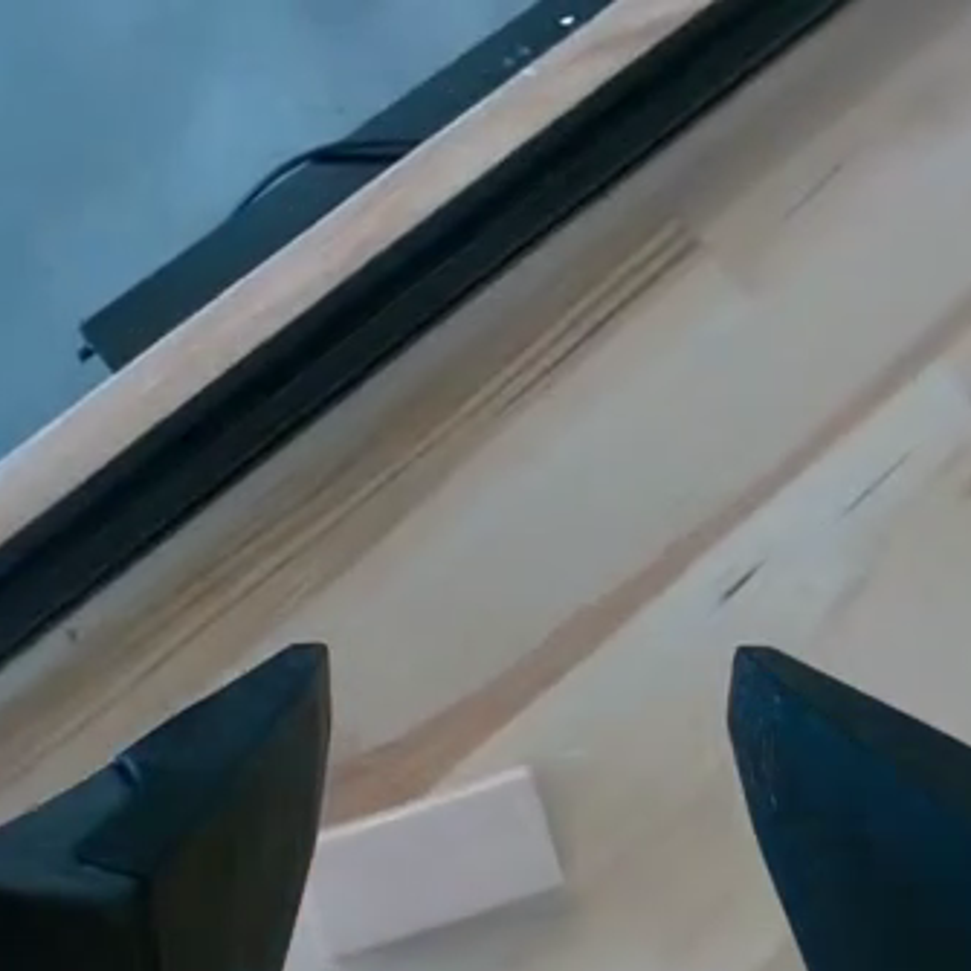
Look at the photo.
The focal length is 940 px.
1. I need the black frame rail at [256, 381] at the tan block at [433, 859]. Do I move it left or right in the picture?
right
2. With the black frame rail at [256, 381] as the reference, is the tan block at [433, 859] down or up on screen?
down
3. Does a forward move of 0.3 m take the gripper's fingertips past the black frame rail at [256, 381]?
yes
